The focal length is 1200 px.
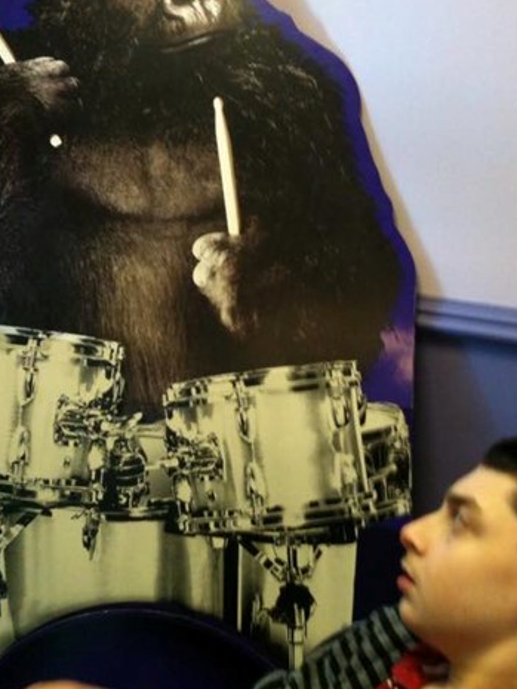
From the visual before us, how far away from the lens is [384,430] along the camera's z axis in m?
1.64

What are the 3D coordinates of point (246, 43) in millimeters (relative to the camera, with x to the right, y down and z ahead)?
(-17, -424, 1696)

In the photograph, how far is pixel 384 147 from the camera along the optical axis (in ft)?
5.51

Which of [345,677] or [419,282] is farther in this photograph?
[419,282]

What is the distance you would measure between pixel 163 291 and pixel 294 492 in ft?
1.11

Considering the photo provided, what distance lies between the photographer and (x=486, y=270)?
1607mm

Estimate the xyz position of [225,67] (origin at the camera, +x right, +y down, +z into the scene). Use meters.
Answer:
(-0.05, -0.39, 1.70)

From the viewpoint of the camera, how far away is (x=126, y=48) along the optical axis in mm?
1724

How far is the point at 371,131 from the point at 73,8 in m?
0.47

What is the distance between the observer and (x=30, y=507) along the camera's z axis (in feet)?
5.63

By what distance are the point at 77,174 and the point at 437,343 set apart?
567 millimetres

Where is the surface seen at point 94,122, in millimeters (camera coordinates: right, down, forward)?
(-237, -320, 1725)

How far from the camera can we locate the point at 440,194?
1.64m

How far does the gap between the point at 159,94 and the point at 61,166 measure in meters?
0.18

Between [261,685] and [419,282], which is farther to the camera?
[419,282]

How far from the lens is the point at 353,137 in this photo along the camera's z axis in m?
1.67

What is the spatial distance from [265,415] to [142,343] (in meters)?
0.21

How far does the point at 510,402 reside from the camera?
161 cm

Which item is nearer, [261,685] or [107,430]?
[261,685]

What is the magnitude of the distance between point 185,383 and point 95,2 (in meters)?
0.57

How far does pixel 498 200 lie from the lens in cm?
158
